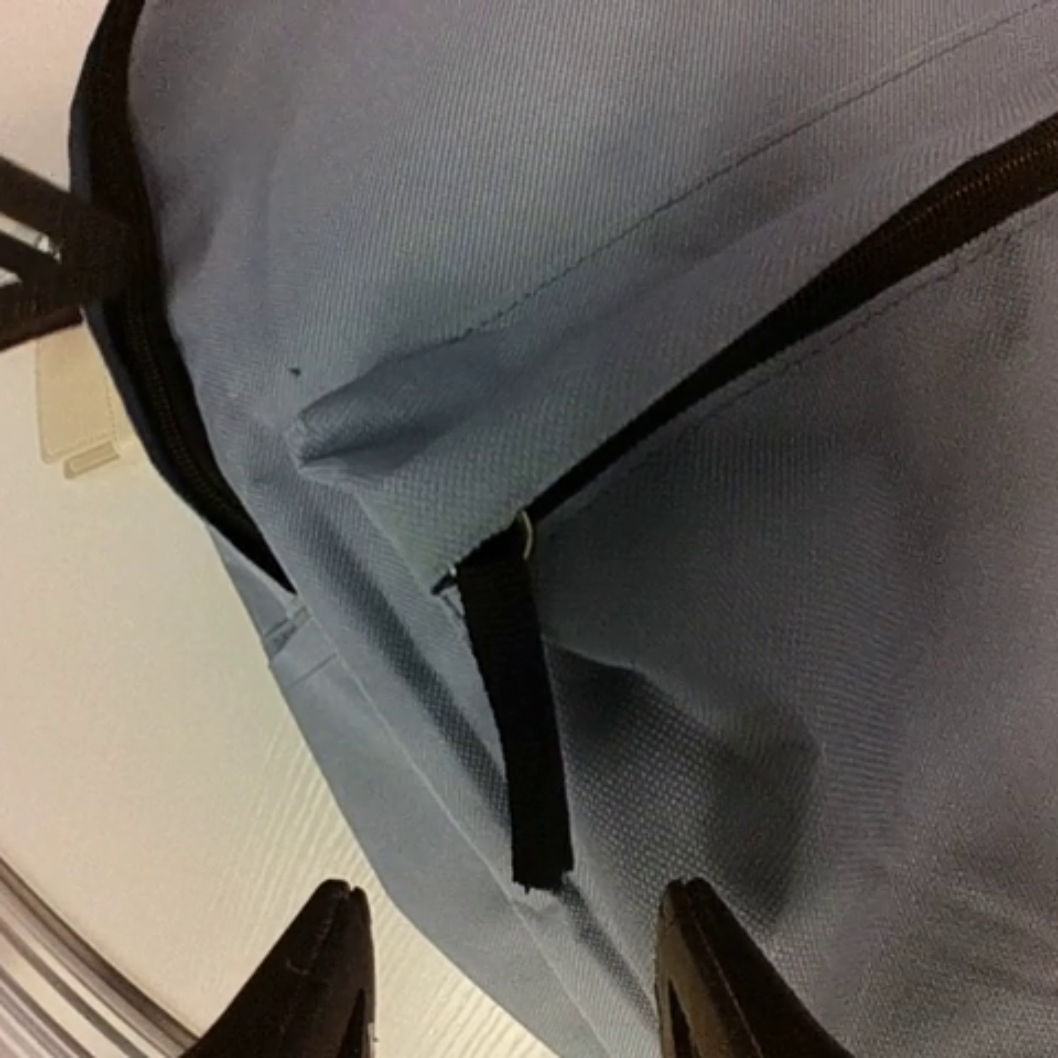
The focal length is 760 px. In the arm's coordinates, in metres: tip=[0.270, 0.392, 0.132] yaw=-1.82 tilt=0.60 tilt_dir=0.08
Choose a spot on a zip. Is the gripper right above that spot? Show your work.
Zip: pixel (497, 638)
Where the gripper would land: (580, 844)
Error right in the image ≈ -0.012 m
Error up in the image ≈ 0.036 m
Image right, in the arm's axes = (cos(yaw), sin(yaw)) = (cos(-1.82), sin(-1.82)) = (-0.247, -0.969)
Image up, in the arm's axes = (-sin(yaw), cos(yaw)) = (0.969, -0.247)
Move = error right × image right + error up × image up = -0.012 × (-0.247, -0.969) + 0.036 × (0.969, -0.247) = (0.038, 0.003) m
New position = tip + move = (0.270, 0.392) + (0.038, 0.003) = (0.308, 0.395) m
Length of the move = √(0.038² + 0.003²) = 0.038 m
Lined up (within 0.02 m)? 0.038 ≥ 0.02, so no
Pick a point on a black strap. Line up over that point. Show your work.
Black strap: pixel (523, 695)
Where the gripper would land: (580, 844)
Error right in the image ≈ -0.009 m
Error up in the image ≈ 0.027 m
Image right, in the arm's axes = (cos(yaw), sin(yaw)) = (cos(-1.82), sin(-1.82)) = (-0.247, -0.969)
Image up, in the arm's axes = (-sin(yaw), cos(yaw)) = (0.969, -0.247)
Move = error right × image right + error up × image up = -0.009 × (-0.247, -0.969) + 0.027 × (0.969, -0.247) = (0.028, 0.002) m
New position = tip + move = (0.270, 0.392) + (0.028, 0.002) = (0.298, 0.394) m
Length of the move = √(0.028² + 0.002²) = 0.028 m
Already lined up (within 0.02 m)? 0.028 ≥ 0.02, so no
